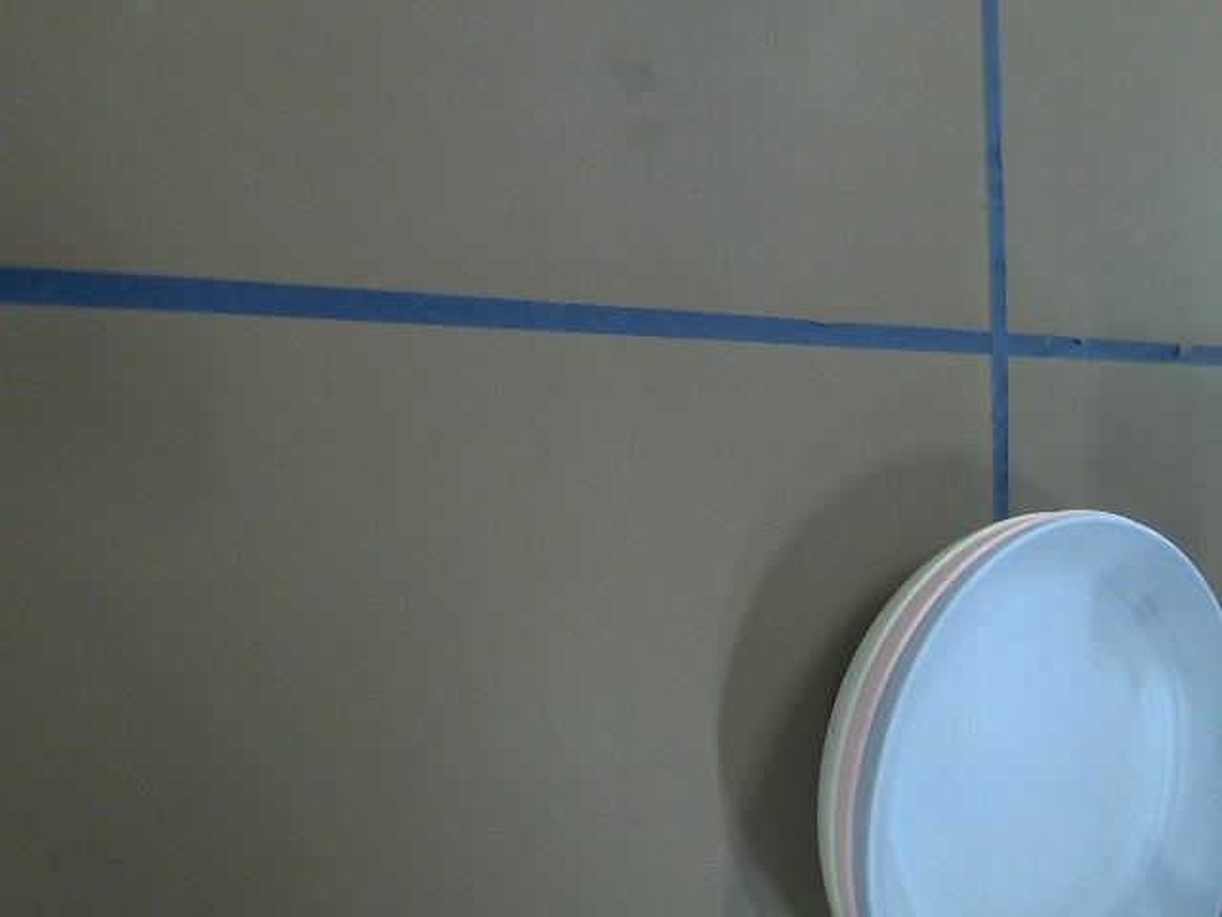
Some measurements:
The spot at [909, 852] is 1.5 cm above the table.
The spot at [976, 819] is 1.5 cm above the table.
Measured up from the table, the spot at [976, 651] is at 1.7 cm.
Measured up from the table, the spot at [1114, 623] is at 2.0 cm.
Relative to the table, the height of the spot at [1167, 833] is 2.3 cm.
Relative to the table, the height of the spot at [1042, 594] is 2.1 cm.
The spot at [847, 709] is 2.4 cm above the table.
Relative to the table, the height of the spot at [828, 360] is 0.0 cm.
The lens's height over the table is 28.6 cm.
